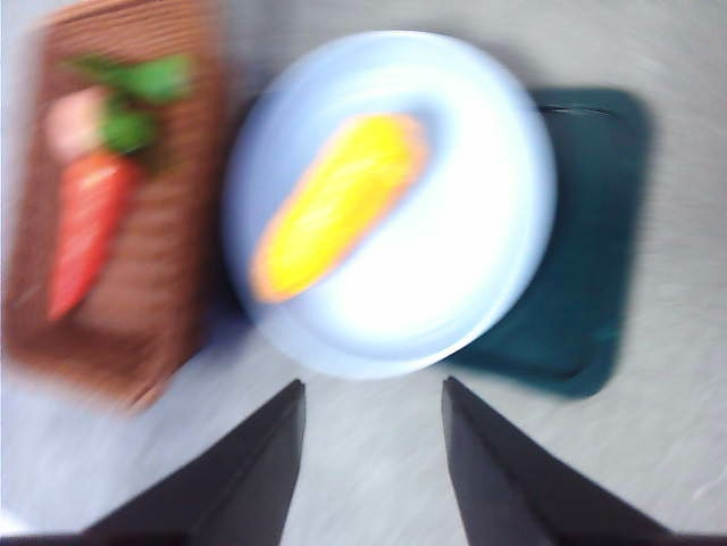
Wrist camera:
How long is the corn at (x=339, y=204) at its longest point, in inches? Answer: Approx. 5.5 inches
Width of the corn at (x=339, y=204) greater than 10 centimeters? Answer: No
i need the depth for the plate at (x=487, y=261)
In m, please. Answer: Approx. 0.280 meters
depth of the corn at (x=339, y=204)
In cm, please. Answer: Approx. 28.1 centimeters
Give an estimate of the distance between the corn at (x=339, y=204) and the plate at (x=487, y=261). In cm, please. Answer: Approx. 8.7 centimeters
